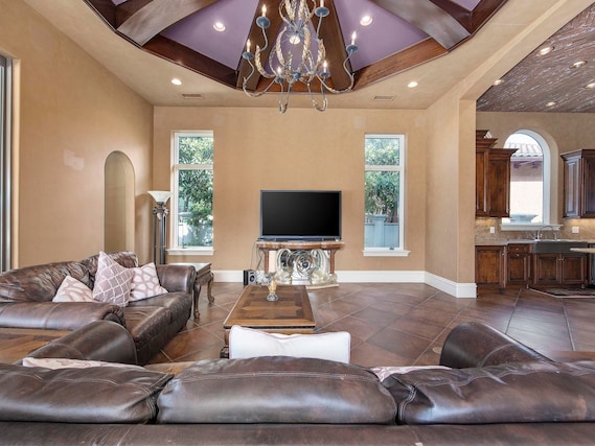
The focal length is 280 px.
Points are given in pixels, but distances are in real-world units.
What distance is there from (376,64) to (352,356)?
12.5 ft

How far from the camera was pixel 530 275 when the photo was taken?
4829 mm

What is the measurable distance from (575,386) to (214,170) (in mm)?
5170

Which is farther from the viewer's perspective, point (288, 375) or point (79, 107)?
point (79, 107)

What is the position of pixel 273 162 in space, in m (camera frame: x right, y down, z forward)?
(-0.45, -1.12, 5.21)

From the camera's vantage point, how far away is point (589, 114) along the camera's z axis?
18.2ft

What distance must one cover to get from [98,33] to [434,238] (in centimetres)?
550

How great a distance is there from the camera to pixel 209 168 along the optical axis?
17.3ft

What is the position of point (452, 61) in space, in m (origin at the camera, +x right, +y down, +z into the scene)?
(1.96, -2.06, 3.64)

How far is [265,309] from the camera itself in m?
2.29

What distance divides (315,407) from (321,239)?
14.4 feet

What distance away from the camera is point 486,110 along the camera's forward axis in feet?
17.9

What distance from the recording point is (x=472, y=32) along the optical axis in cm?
305

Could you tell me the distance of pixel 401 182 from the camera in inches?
213

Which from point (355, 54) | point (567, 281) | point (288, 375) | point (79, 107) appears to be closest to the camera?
point (288, 375)

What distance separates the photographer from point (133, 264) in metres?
3.02

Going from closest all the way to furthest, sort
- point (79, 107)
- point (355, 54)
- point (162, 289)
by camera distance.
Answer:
point (162, 289) < point (79, 107) < point (355, 54)

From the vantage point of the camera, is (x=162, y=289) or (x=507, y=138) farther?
(x=507, y=138)

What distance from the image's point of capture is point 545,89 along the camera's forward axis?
4.58 metres

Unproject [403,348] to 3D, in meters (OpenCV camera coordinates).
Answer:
(0.97, 1.15, 2.62)

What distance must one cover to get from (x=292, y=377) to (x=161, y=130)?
5512 millimetres

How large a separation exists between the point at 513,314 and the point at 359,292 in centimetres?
196

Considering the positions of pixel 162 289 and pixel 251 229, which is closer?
pixel 162 289
